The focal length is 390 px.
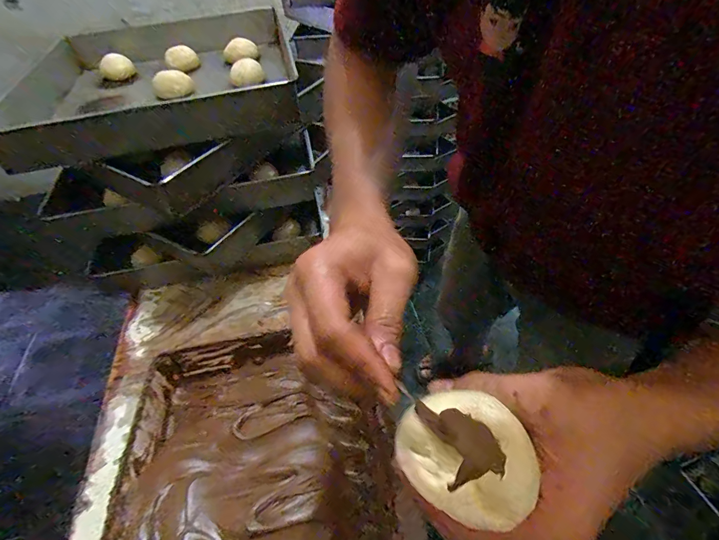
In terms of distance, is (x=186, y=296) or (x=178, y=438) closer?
(x=178, y=438)

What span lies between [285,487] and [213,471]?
0.088 metres

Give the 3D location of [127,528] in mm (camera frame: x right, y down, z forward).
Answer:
(-238, 264, 394)

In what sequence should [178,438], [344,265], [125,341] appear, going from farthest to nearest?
[125,341] → [178,438] → [344,265]

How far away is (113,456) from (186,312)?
23.5 centimetres

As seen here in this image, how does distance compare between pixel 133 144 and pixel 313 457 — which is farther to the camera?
pixel 133 144

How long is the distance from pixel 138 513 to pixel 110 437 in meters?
0.156

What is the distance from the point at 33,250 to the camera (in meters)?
0.554

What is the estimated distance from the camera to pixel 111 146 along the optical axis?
565 millimetres

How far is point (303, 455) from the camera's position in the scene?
0.453 metres

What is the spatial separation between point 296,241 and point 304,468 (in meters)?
0.398

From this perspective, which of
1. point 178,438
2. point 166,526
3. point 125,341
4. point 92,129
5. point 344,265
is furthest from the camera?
point 125,341

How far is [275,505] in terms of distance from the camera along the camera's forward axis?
41.5 centimetres

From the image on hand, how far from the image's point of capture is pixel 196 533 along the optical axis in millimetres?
399

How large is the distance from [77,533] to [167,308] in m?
0.328

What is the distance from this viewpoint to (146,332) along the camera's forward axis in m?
0.639

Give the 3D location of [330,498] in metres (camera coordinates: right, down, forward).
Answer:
(-0.032, 0.251, 0.425)

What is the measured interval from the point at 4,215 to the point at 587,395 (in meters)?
0.658

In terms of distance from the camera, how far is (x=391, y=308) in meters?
0.234

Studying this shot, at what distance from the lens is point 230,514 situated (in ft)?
1.353

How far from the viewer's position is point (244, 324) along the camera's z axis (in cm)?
64.4

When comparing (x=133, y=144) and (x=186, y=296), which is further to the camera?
(x=186, y=296)

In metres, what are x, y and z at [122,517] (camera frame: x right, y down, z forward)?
(-0.246, 0.256, 0.399)
